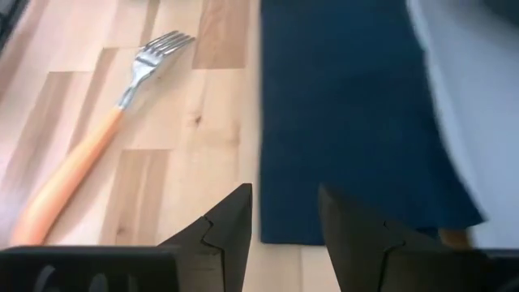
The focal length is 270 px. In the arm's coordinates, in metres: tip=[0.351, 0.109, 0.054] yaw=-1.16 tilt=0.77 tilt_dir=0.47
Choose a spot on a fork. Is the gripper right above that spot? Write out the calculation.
Fork: pixel (106, 139)
Spot straight below the gripper: (283, 218)
Gap right in the picture ~ -0.130 m
Gap up in the picture ~ 0.059 m
Picture right, in the arm's axes = (cos(yaw), sin(yaw)) = (cos(-1.16), sin(-1.16)) = (0.399, -0.917)
Picture up, in the arm's axes = (-sin(yaw), cos(yaw)) = (0.917, 0.399)
Move = gap right * picture right + gap up * picture up = -0.130 * (0.399, -0.917) + 0.059 * (0.917, 0.399) = (0.002, 0.143) m
Goal = tip + move = (0.351, 0.109) + (0.002, 0.143) = (0.353, 0.252) m
Distance to move = sqrt(0.002**2 + 0.143**2) = 0.143 m
Lined up (within 0.02 m)? 0.143 >= 0.02, so no
